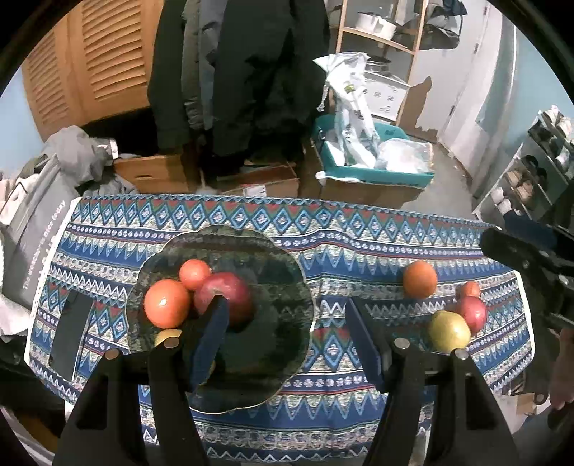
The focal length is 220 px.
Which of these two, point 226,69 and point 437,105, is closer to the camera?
point 226,69

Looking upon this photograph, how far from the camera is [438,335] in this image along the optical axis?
0.789ft

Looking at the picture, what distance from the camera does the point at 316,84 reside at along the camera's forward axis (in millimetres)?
447

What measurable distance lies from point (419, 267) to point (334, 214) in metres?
0.161

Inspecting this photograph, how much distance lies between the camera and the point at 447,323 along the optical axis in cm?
23.7

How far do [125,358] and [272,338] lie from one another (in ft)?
0.720

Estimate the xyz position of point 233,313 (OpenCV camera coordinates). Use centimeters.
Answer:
(-6.1, 8.3, 23.9)

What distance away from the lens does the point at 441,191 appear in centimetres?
109.3

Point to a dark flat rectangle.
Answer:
(72, 323)

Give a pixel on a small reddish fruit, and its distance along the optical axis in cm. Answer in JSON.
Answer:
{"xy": [470, 289], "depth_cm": 29.3}

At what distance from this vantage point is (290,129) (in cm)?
57.5

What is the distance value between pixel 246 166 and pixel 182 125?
34.1cm

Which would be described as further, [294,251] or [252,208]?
[252,208]

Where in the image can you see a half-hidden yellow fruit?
[163,334]

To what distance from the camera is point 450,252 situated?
0.369 meters

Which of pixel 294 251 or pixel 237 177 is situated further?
pixel 237 177

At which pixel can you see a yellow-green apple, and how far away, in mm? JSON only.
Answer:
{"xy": [450, 332], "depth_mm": 227}

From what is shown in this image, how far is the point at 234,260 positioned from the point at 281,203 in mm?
128

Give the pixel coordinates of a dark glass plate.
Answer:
(287, 272)

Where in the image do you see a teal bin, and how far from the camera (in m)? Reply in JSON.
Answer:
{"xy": [377, 172], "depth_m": 0.506}

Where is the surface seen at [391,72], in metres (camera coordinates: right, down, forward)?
(0.419, -0.670, 0.602)

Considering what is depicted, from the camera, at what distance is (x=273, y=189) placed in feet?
2.359

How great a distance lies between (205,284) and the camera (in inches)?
9.50
